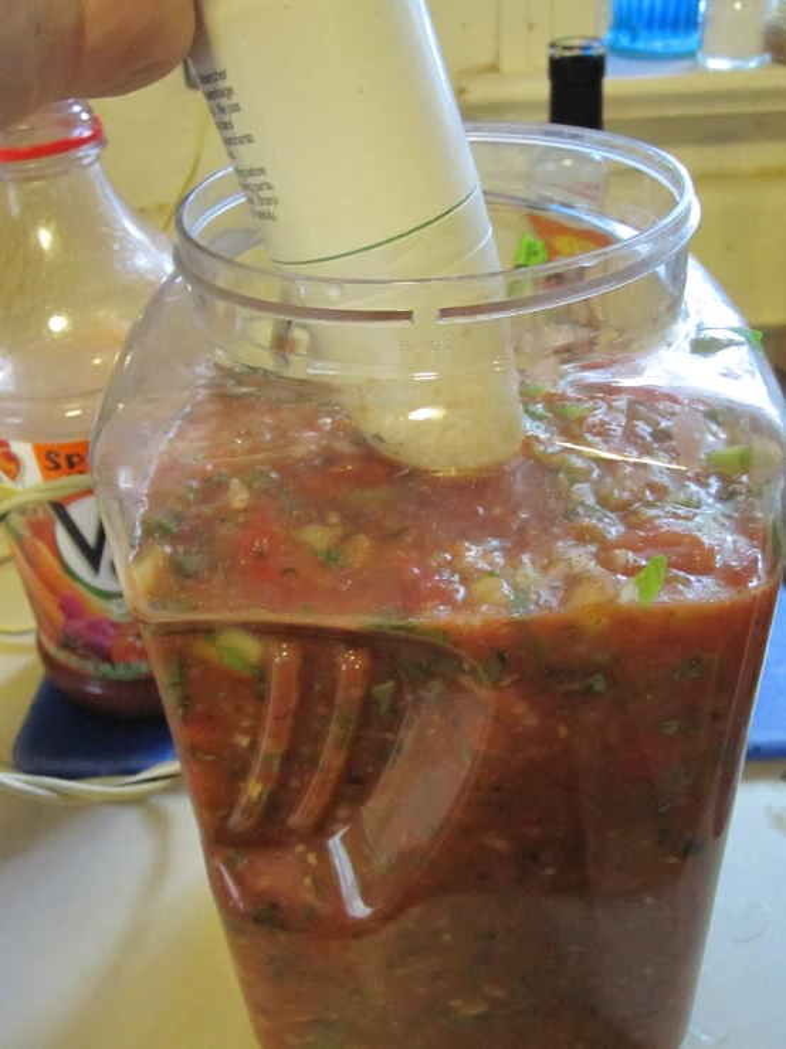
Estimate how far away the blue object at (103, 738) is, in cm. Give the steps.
Opposite edges: (26, 714), (175, 759)
Actual size ≈ 10.0 cm
Apparent size = √((175 - 26)² + (759 - 714)²) = 156 px
Focal length ≈ 990 px
Distance from the camera = focal length · actual size / apparent size = 990 · 10.0 / 156 = 63.5 cm
